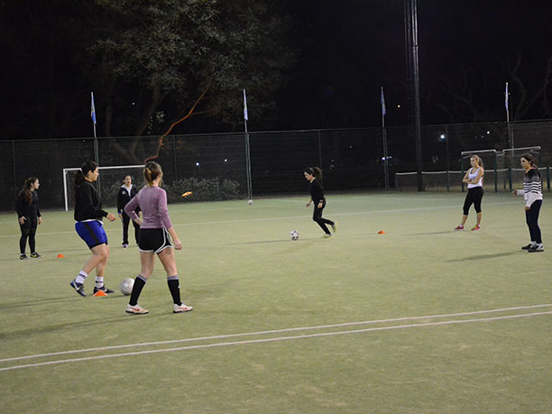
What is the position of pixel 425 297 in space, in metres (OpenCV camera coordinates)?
(1.79, 1.08, 8.18)

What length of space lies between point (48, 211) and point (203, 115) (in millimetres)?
11176

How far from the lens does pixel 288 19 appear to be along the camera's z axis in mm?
37879

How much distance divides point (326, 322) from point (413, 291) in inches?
77.0

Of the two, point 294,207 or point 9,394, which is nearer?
point 9,394

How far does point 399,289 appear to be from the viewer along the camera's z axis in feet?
28.6

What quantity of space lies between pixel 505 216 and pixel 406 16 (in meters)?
18.0

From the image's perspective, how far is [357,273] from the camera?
10147mm

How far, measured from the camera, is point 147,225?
7.57 m

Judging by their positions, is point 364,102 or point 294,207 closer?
point 294,207

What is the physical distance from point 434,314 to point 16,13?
3160 cm

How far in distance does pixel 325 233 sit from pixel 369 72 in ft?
127

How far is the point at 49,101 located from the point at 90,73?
9.71 feet

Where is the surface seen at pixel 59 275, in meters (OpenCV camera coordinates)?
(-3.49, 1.11, 11.01)

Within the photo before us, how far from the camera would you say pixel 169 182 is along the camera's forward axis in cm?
3304

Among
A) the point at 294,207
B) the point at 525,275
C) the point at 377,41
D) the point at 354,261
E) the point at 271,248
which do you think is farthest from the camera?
the point at 377,41

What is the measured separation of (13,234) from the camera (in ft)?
62.6

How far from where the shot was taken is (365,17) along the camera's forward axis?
51.3 meters

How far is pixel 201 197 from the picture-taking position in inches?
1311

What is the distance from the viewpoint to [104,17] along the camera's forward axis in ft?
107

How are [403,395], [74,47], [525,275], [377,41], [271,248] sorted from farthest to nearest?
[377,41] > [74,47] > [271,248] > [525,275] > [403,395]

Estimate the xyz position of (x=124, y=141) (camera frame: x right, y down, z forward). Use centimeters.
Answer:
(-744, -322, 3340)

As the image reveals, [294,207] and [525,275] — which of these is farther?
[294,207]
